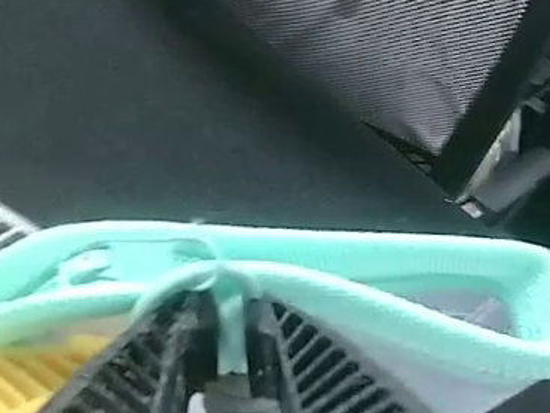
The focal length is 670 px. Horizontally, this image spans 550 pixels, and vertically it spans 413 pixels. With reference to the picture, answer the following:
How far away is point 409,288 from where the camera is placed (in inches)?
5.31

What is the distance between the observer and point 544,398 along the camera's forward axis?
0.403 m

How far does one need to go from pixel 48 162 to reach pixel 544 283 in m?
0.318

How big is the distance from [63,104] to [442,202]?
0.915ft

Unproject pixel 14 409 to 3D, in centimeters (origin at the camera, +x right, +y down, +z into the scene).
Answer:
(-4.3, 3.4, 11.2)

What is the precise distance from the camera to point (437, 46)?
2.189 feet

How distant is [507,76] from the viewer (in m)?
0.642

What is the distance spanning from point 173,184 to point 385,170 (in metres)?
0.175

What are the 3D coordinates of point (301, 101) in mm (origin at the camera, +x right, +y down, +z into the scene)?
(21, -83, 535)

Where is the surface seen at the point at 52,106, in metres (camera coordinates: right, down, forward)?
(-0.141, -0.063, 0.431)

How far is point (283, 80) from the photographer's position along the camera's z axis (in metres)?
0.546

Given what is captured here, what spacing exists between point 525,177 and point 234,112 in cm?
57.9

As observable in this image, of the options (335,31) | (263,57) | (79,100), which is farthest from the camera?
(335,31)

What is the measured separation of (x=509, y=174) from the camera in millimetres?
924

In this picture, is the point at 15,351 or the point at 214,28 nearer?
the point at 15,351

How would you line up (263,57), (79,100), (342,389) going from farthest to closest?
(263,57), (79,100), (342,389)

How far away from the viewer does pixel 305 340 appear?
0.346 ft

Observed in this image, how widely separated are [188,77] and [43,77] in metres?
0.104

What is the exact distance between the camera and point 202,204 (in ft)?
1.365

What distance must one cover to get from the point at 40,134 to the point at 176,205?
0.302ft

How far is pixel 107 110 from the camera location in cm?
44.6

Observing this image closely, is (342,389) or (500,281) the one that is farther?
(500,281)
